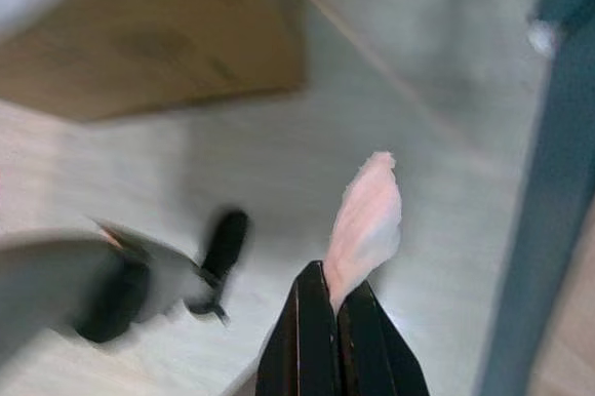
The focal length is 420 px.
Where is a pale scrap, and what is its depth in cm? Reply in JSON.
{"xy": [366, 220], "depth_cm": 8.3}
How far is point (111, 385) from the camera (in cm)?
73.4
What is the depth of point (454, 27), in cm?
57.2
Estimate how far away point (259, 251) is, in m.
0.657
